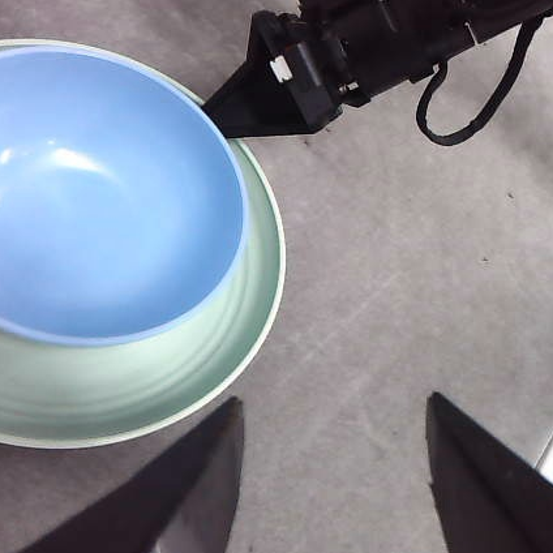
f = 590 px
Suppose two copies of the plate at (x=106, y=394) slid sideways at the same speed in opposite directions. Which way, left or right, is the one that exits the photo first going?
left
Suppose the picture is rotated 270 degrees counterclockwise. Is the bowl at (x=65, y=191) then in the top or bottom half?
top
